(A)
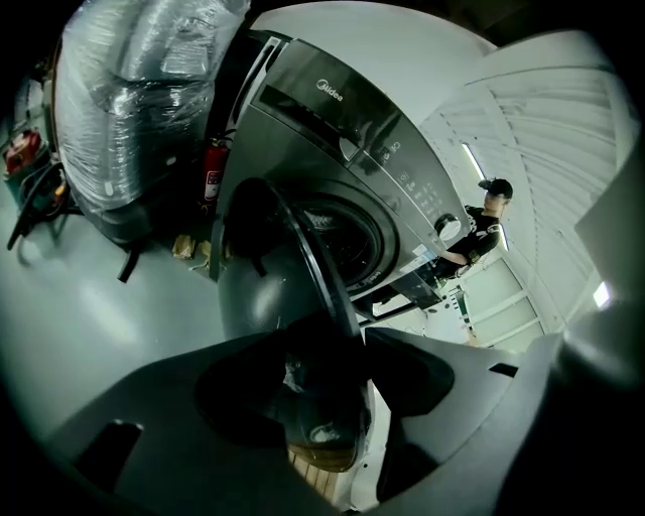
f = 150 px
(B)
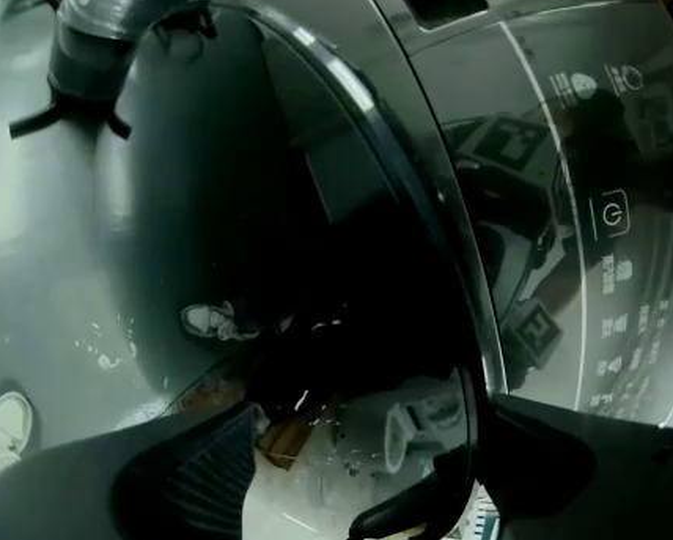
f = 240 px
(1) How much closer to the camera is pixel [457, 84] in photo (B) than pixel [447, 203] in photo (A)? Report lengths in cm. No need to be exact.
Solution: 20 cm
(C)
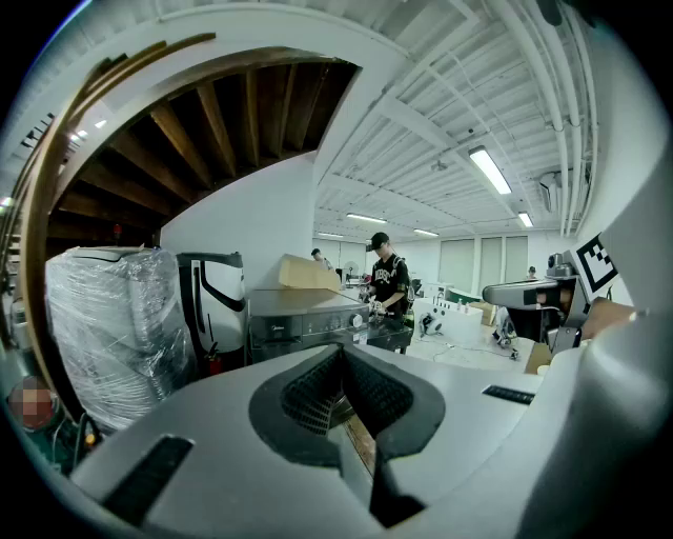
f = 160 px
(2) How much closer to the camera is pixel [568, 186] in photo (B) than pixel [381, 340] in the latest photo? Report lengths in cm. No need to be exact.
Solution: 100 cm
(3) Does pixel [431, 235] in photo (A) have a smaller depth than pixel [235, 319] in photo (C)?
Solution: yes
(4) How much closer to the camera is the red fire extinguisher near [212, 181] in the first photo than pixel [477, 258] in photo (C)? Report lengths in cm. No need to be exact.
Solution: 390 cm
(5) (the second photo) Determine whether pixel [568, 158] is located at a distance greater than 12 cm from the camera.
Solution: no
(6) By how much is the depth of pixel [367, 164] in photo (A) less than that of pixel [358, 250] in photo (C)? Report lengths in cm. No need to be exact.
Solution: 609 cm
